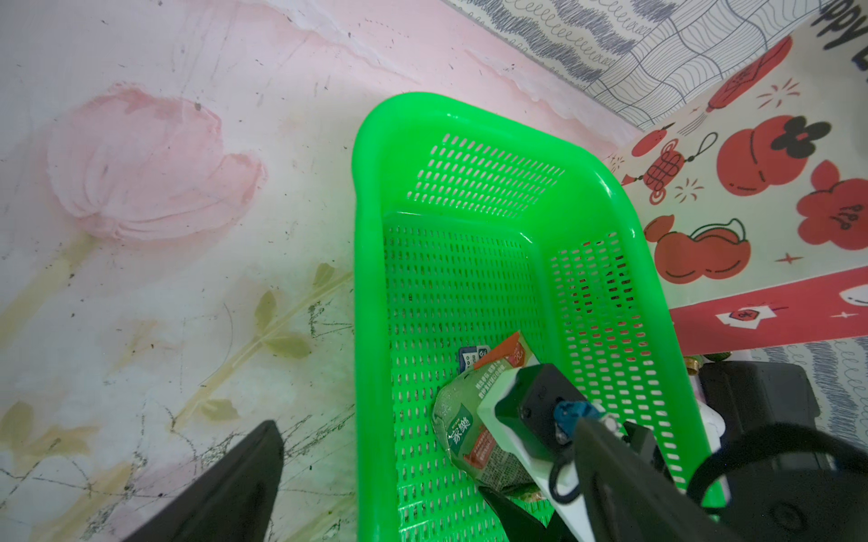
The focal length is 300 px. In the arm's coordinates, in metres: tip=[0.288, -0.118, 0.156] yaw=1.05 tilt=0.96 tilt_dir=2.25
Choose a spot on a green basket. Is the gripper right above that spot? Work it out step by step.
Green basket: pixel (502, 240)
Going straight down, the gripper lands at: (383, 427)
Error right in the picture ≈ 0.152 m
Error up in the picture ≈ 0.159 m
Picture right, in the arm's axes = (cos(yaw), sin(yaw)) = (cos(1.05), sin(1.05)) = (0.498, 0.867)
Picture up, in the arm's axes = (-sin(yaw), cos(yaw)) = (-0.867, 0.498)
Move = error right * picture right + error up * picture up = 0.152 * (0.498, 0.867) + 0.159 * (-0.867, 0.498) = (-0.062, 0.211) m
Target = tip + move = (0.288, -0.118) + (-0.062, 0.211) = (0.226, 0.093) m
Length of the move = sqrt((-0.062)^2 + 0.211^2) = 0.220 m
Lined up (within 0.02 m)? 0.220 >= 0.02, so no
